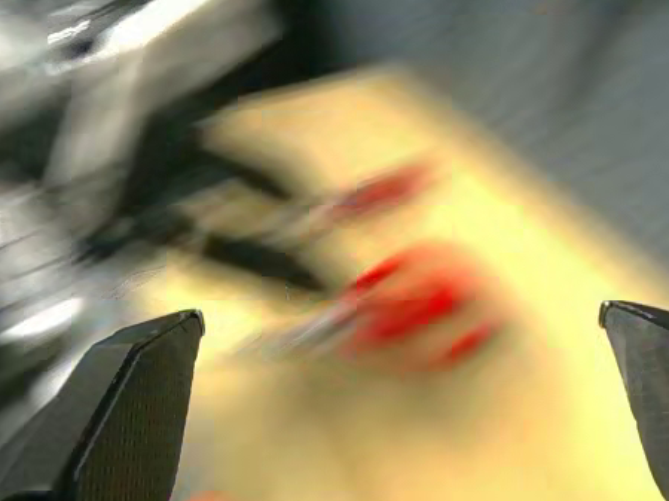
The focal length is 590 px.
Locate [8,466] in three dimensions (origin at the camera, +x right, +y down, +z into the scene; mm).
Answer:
(-35, 23, 62)

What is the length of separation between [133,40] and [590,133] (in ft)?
0.938

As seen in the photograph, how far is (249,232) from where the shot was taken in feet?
0.731

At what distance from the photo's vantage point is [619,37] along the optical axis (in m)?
0.321

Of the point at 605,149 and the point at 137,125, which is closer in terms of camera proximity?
the point at 137,125

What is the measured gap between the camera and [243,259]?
0.220 m

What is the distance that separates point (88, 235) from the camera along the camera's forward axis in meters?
0.219

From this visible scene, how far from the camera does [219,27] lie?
0.192 meters

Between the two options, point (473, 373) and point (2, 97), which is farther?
point (473, 373)

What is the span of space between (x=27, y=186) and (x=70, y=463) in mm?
180

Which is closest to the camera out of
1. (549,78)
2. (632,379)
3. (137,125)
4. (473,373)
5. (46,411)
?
(46,411)

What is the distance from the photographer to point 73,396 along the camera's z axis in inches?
2.82

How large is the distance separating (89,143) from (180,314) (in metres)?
0.126

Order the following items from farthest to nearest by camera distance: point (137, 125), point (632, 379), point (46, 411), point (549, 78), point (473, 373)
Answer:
point (549, 78) → point (473, 373) → point (137, 125) → point (632, 379) → point (46, 411)

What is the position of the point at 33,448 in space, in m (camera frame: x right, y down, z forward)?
(-0.033, 0.022, 0.064)

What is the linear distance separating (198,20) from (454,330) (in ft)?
0.702

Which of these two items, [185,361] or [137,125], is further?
[137,125]

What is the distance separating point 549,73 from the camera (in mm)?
387

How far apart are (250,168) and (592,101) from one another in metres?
0.236

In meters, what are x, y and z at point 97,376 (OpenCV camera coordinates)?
(-0.030, 0.016, 0.074)

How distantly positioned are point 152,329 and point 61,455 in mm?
28

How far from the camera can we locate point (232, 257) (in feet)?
0.723

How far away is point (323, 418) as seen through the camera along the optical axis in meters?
0.295
